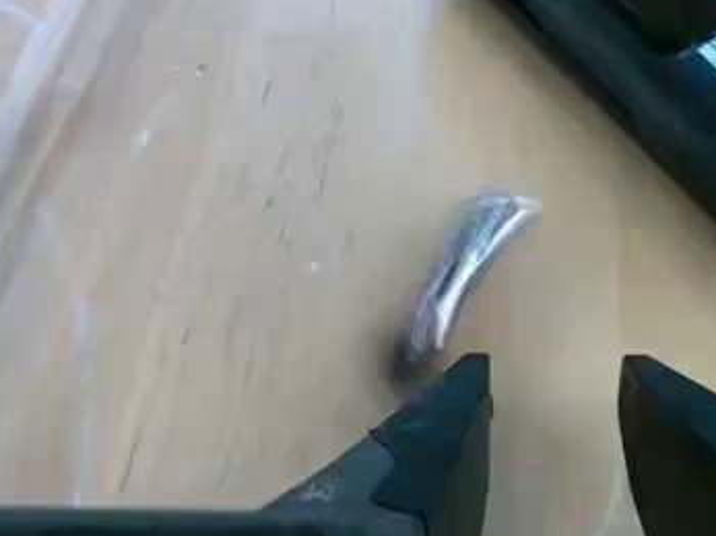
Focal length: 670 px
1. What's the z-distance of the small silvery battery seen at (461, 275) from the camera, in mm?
around 122mm
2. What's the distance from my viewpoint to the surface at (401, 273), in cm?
around 12.8cm
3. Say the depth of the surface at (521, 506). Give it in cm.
around 10.7cm
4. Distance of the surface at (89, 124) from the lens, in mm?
around 149mm
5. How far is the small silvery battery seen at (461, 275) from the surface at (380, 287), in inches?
around 0.6in
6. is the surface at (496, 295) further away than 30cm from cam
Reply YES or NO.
NO
